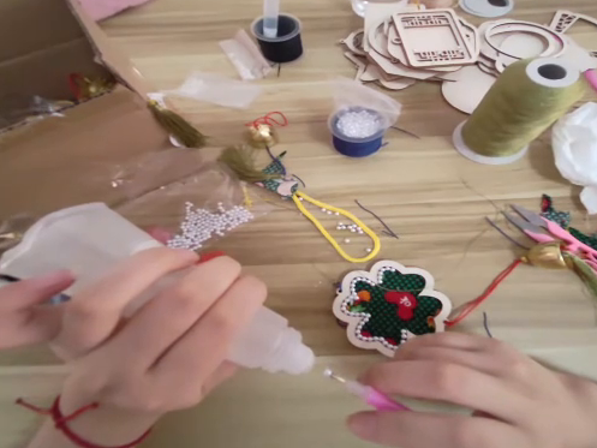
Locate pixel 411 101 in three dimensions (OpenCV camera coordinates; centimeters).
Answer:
(10.7, -15.3, 32.4)

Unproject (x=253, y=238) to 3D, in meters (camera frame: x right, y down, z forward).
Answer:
(-0.035, 0.013, 0.311)

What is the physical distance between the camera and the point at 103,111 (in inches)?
7.87

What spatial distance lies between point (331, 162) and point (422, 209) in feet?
0.308

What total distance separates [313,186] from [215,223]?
0.090 m

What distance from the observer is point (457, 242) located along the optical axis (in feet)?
0.945

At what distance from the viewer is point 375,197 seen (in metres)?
0.306

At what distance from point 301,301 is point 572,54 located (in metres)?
0.382

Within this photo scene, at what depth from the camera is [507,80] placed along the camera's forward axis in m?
0.211

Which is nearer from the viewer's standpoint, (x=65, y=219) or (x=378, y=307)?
(x=65, y=219)

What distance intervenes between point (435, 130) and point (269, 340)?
26.3 centimetres

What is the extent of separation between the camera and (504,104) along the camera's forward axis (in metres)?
0.223

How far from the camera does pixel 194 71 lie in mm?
366

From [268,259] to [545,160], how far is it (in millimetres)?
258

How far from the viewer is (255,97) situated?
347 millimetres

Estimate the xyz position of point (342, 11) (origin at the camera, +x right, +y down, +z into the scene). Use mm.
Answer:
(49, -315, 371)

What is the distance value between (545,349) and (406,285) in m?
0.104

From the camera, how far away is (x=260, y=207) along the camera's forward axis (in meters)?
0.316

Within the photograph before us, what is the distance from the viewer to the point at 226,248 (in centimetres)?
31.1
